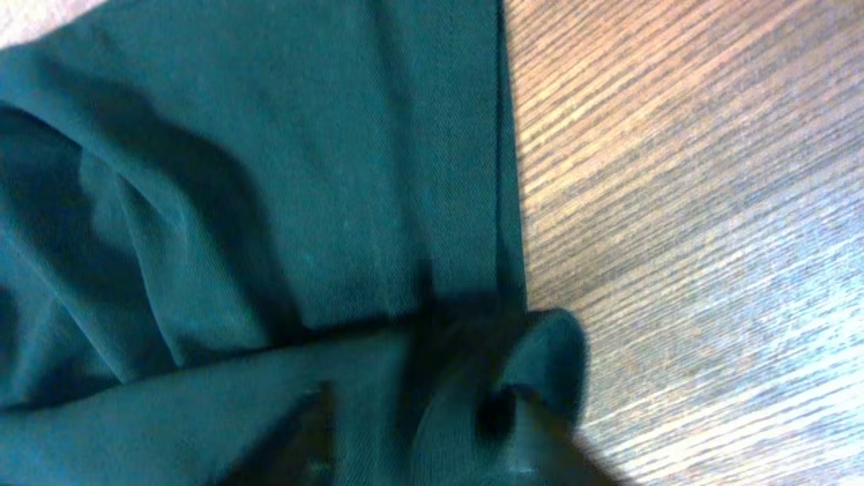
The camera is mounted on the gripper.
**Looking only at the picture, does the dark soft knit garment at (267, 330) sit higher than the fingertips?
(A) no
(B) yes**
B

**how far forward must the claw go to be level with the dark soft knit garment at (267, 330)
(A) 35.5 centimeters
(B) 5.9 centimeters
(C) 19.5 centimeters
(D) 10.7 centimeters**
B

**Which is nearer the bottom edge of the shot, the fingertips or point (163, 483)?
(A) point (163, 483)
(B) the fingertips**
A

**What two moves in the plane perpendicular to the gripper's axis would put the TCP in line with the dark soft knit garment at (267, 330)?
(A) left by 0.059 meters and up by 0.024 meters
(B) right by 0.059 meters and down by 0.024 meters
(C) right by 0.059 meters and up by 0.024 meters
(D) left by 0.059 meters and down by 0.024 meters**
D

